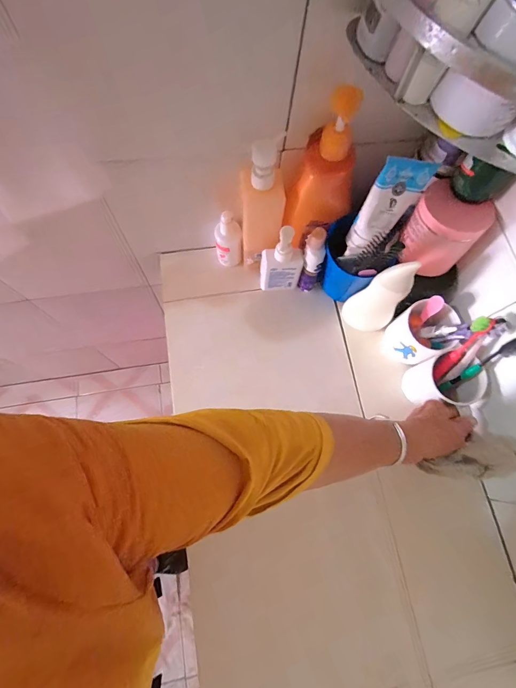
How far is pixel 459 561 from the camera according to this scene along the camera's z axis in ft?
1.784

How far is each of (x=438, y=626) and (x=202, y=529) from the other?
20.56 inches

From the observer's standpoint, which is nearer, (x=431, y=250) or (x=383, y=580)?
(x=431, y=250)

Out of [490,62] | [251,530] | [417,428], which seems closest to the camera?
[490,62]

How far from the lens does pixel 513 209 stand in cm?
39.4

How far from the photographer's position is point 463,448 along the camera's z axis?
0.422 metres

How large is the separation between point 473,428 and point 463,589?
0.283m

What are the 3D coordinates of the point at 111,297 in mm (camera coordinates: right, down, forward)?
(-328, -105, 758)

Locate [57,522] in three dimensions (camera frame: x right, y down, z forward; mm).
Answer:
(-84, 75, 142)

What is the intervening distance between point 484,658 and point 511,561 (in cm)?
13.4

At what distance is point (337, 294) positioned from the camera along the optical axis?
58.9 centimetres

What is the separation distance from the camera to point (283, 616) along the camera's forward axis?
0.553 m

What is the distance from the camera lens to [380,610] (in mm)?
525

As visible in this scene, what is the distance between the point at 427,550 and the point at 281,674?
295mm

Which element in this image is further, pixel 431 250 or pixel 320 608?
pixel 320 608

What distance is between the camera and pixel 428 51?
0.238m

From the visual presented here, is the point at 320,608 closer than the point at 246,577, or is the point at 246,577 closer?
the point at 320,608

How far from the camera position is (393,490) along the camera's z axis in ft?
2.065

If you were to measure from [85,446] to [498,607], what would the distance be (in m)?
0.644

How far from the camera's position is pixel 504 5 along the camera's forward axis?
20.7 cm

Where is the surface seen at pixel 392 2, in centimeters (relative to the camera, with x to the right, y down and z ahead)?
(9.7, -24.6, 24.2)

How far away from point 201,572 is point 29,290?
628 mm

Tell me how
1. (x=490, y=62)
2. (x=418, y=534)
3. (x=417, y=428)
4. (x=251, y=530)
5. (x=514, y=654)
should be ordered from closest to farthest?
(x=490, y=62) < (x=417, y=428) < (x=514, y=654) < (x=418, y=534) < (x=251, y=530)
